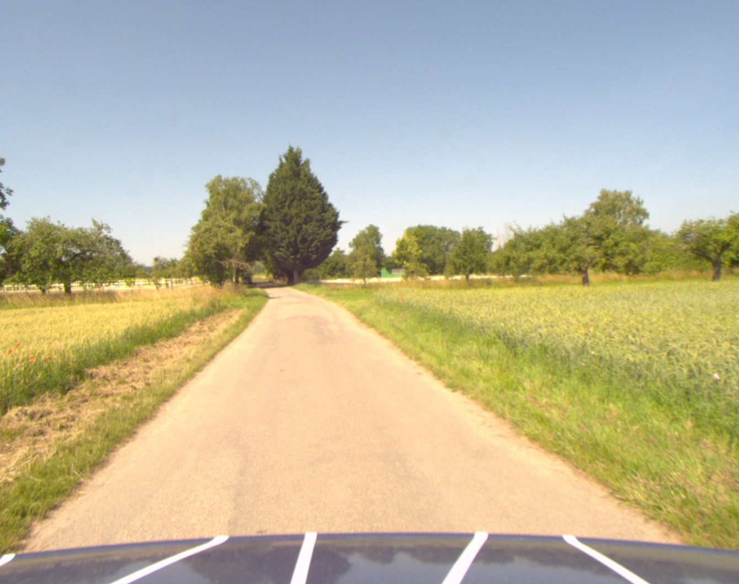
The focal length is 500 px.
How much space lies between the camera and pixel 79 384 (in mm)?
6995

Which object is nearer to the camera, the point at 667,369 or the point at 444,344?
the point at 667,369

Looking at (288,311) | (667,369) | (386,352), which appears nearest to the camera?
(667,369)

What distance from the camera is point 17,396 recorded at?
19.2ft

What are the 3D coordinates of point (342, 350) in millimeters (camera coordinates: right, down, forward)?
(-698, 1304, 11310)

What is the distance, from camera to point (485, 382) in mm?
7447

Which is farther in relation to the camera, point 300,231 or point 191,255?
point 300,231

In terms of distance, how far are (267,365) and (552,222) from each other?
29858 millimetres

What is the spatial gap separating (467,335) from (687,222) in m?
33.9

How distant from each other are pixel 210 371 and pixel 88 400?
2897 mm

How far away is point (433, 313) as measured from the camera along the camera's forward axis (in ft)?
46.0

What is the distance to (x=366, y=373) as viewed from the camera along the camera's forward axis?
8.73 metres

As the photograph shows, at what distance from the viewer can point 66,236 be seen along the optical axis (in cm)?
2963

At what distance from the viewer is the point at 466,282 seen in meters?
46.1

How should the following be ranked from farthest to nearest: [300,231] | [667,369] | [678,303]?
[300,231]
[678,303]
[667,369]

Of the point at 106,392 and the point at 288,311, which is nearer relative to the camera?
the point at 106,392

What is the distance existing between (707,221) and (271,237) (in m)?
44.4

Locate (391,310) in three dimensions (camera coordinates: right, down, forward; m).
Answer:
(0.62, 0.65, 18.04)

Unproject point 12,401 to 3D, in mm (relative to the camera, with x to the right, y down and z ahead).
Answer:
(-4399, 1338, 5710)

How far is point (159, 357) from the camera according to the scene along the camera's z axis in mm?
10100

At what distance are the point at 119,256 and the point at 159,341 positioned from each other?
25.9 meters

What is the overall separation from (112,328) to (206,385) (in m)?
5.21

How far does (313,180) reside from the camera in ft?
218
